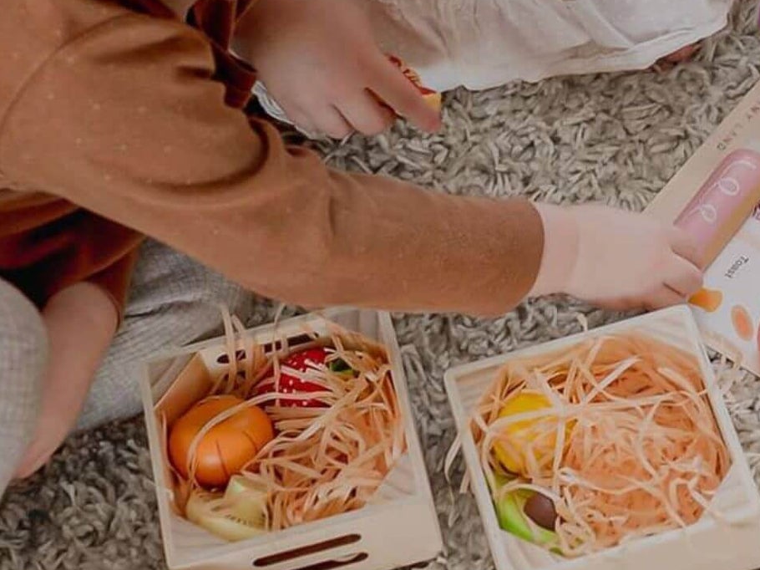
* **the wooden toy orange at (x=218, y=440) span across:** 4.8 cm.
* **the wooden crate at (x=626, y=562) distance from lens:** 114.8 cm.
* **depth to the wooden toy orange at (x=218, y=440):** 119.0 cm.
